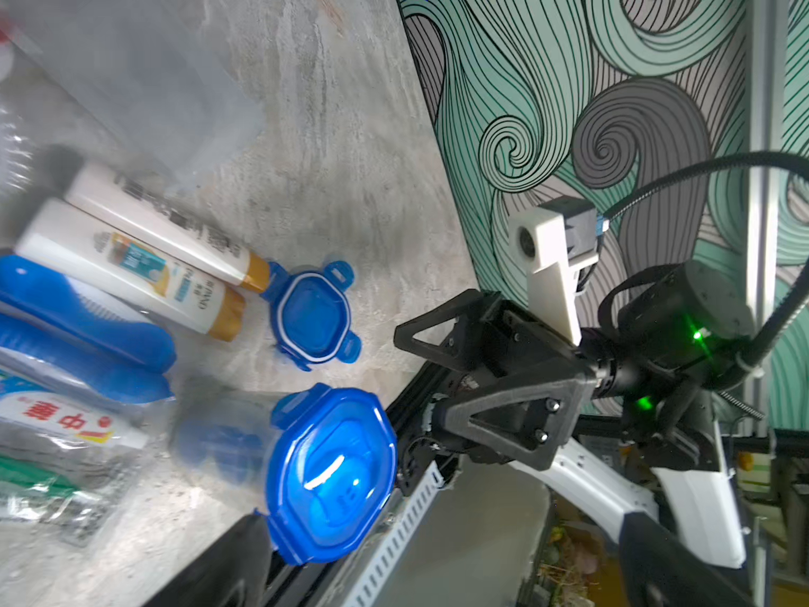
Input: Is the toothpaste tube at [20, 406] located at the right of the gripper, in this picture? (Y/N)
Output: N.
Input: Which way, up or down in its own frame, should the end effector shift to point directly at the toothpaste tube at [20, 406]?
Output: Down.
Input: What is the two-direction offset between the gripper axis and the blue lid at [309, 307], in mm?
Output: 129 mm left; 57 mm down.
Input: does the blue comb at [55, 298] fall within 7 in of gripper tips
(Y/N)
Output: N.
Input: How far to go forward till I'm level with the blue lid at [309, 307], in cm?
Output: ~25.6 cm.
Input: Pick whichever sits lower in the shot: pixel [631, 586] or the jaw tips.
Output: Pixel [631, 586].
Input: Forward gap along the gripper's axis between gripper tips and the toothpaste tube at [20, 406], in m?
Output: ~0.094 m.
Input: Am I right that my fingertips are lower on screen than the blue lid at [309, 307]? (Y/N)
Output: Y.
